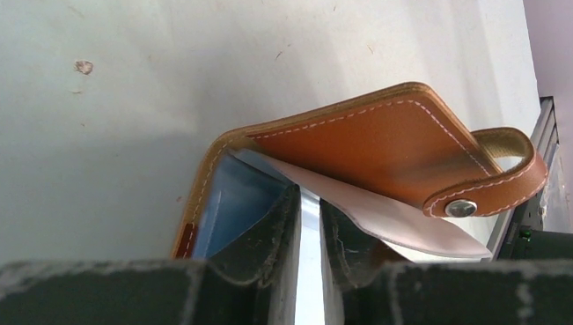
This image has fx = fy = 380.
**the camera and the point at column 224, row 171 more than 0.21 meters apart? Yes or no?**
no

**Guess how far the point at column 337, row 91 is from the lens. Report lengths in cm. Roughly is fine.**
I'd estimate 18 centimeters.

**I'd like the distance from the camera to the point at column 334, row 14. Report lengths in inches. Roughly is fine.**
Close to 7 inches.

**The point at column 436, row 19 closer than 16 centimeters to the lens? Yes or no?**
no

